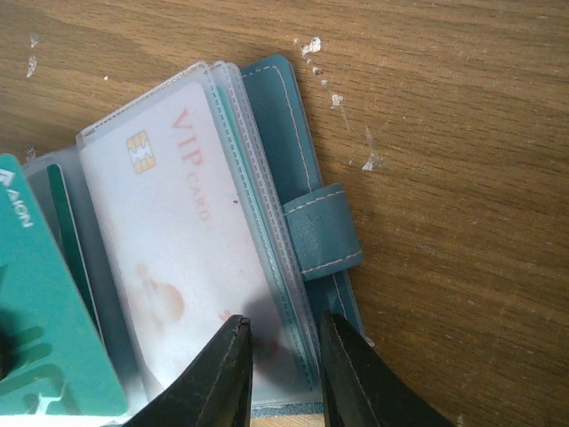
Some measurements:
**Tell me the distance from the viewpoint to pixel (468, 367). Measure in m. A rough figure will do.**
Approximately 0.09m

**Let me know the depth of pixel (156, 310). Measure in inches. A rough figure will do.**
Approximately 4in

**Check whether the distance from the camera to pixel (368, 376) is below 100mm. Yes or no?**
Yes

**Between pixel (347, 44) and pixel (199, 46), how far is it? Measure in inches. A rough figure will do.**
Approximately 2in

